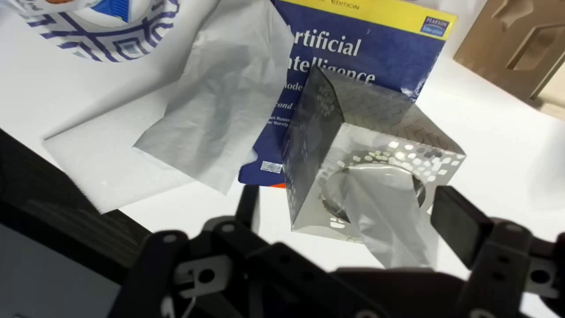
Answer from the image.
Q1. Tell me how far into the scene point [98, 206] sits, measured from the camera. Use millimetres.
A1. It's about 448 millimetres away.

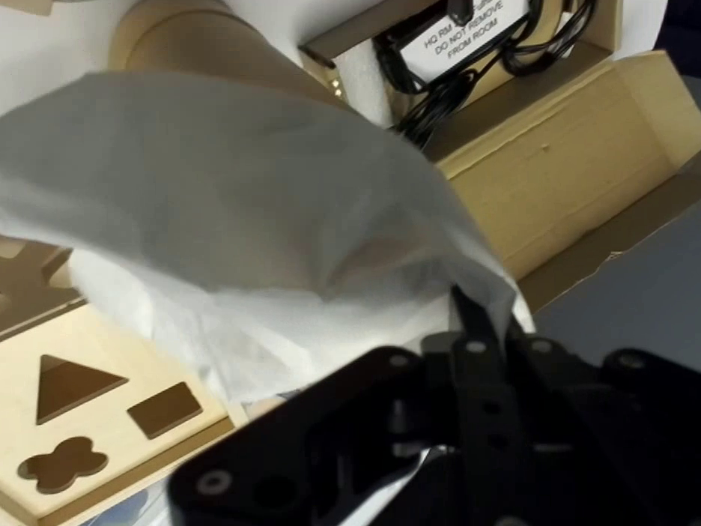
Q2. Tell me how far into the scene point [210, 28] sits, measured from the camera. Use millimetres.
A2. It's about 274 millimetres away.

